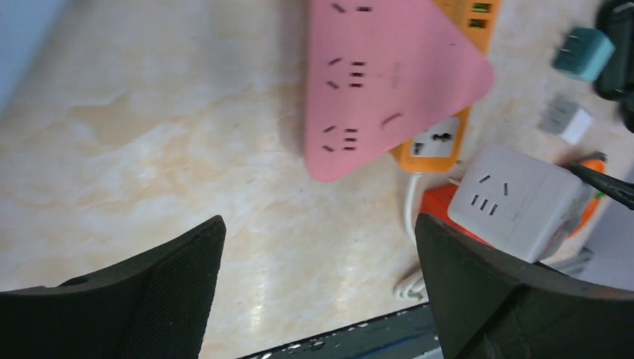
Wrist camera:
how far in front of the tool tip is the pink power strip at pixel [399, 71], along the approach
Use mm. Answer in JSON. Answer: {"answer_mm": 94}
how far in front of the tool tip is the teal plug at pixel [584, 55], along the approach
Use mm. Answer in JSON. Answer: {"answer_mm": 217}
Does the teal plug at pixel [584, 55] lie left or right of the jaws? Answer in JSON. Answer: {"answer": "right"}
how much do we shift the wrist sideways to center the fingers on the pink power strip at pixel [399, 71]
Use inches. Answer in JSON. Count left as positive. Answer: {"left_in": -1.8}
